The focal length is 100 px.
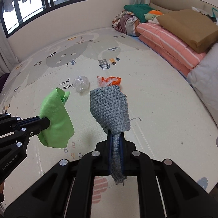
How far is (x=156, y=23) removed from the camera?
0.534m

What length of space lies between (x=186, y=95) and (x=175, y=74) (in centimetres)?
14.7

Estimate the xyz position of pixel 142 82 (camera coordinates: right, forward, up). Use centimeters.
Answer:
(15.7, 45.2, 12.6)

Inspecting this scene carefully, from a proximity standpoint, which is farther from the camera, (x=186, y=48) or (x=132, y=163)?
(x=186, y=48)

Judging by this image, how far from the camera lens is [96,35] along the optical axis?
889 mm

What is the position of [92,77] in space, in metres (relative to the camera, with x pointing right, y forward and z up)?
(-0.084, 0.491, 0.155)

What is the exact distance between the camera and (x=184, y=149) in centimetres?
27.4

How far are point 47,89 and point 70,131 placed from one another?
16.56 inches

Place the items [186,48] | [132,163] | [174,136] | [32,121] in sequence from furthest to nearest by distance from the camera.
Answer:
[186,48] → [174,136] → [32,121] → [132,163]

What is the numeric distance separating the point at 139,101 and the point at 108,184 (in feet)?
1.064

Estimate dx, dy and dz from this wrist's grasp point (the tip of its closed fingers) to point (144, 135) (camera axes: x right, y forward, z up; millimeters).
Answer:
(111, 197, -54)

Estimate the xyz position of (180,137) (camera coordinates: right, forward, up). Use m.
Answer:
(0.259, 0.301, -0.106)

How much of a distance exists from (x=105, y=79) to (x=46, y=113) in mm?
328

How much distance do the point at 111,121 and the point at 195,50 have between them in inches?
22.78

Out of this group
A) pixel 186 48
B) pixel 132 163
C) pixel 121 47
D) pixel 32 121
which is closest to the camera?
pixel 132 163

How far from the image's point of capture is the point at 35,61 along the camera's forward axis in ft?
2.541

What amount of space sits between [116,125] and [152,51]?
0.706 meters

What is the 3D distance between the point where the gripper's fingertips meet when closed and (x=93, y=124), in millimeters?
246

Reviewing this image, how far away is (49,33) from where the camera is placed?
895 millimetres

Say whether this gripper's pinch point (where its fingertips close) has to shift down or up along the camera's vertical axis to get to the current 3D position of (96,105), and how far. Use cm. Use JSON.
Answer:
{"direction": "up", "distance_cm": 3.9}

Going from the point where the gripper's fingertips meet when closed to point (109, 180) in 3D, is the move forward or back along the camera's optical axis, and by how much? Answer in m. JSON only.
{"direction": "forward", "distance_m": 0.132}

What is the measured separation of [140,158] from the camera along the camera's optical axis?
0.071m

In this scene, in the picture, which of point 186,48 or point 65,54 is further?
point 65,54

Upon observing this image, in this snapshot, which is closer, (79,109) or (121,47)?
(79,109)

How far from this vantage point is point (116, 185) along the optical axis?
25.1 cm

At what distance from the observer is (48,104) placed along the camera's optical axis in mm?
135

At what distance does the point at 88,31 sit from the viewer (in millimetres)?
1018
